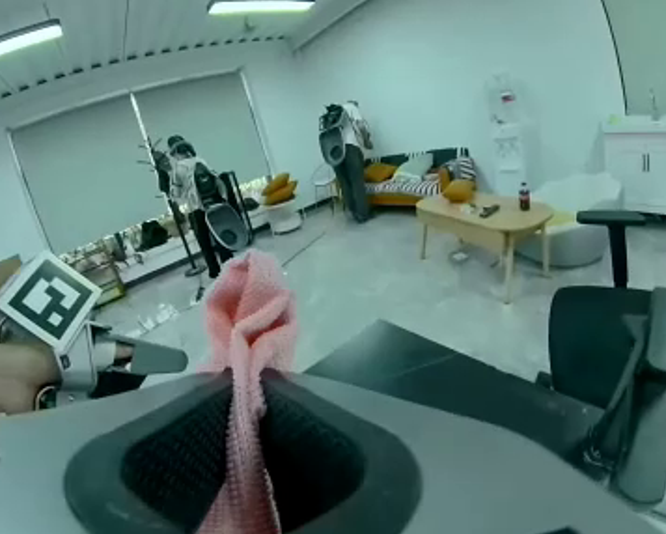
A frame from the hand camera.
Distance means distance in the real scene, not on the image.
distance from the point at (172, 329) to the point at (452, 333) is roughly 80.2 in
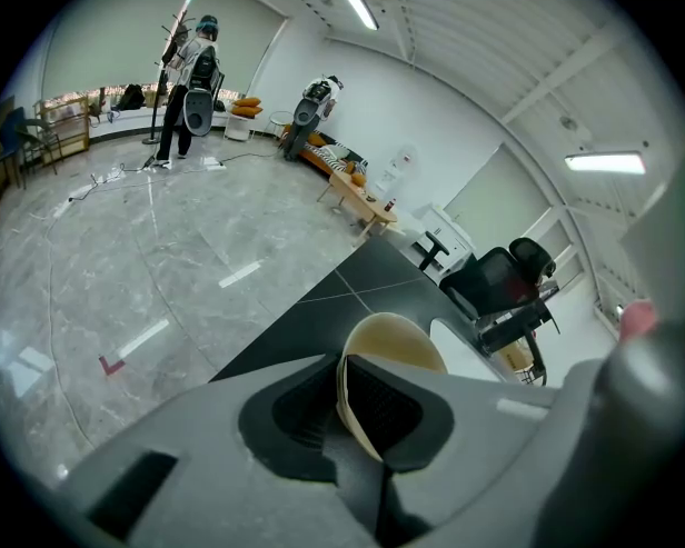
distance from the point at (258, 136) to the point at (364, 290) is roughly 170.9 in
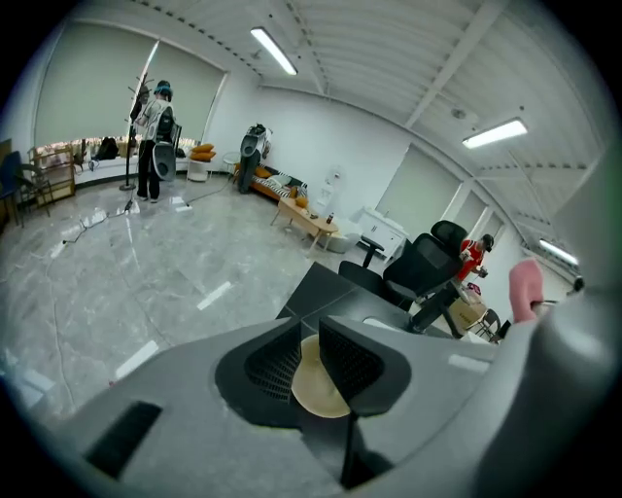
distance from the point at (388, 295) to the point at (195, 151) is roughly 152.8 in
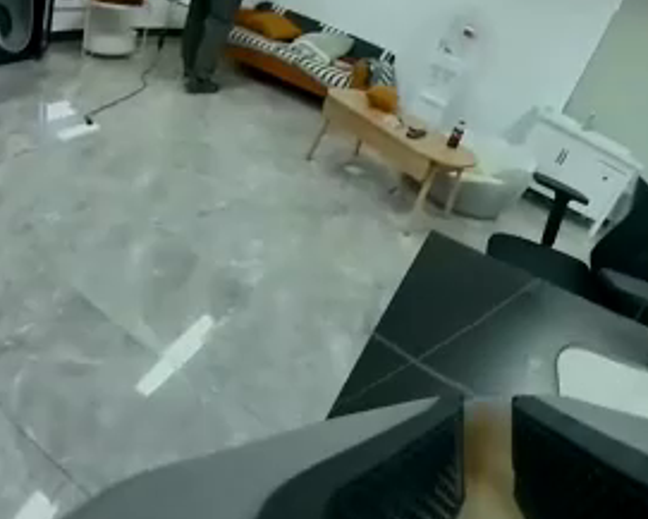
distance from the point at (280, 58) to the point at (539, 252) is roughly 107.1 in
